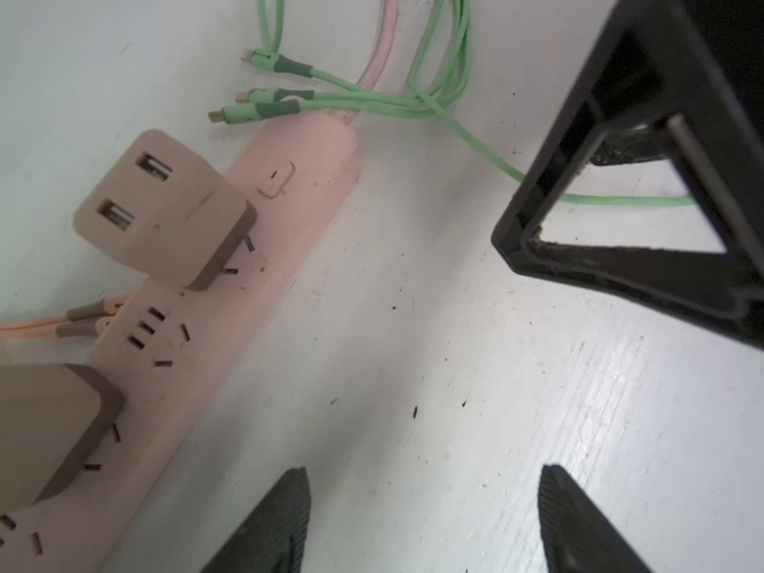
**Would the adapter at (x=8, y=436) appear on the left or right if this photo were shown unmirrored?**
Left.

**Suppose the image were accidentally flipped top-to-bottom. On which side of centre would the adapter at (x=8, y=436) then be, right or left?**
Left.

